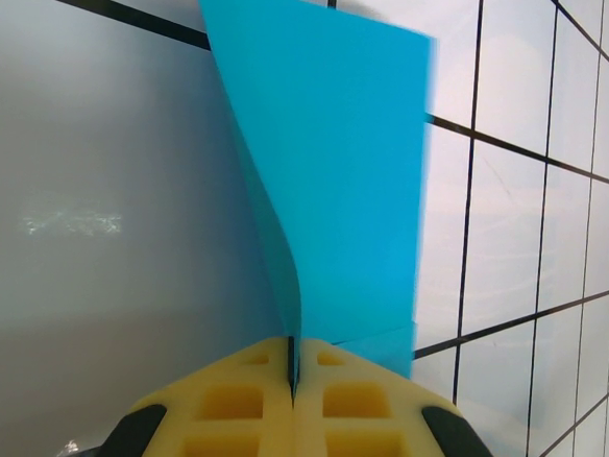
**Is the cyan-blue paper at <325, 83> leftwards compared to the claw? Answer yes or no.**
no

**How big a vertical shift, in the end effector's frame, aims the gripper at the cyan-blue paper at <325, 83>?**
50 millimeters up

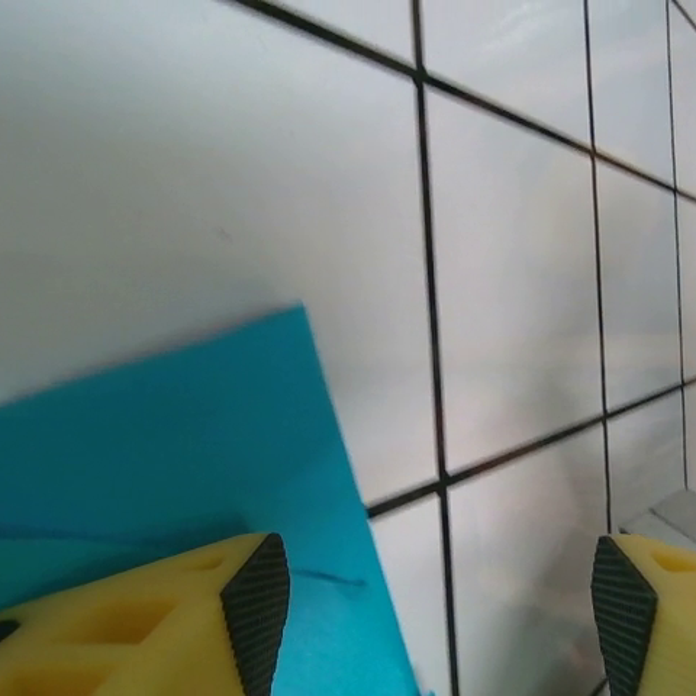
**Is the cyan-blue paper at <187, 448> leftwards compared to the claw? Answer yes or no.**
yes

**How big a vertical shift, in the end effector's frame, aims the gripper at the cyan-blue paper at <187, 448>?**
18 millimeters up

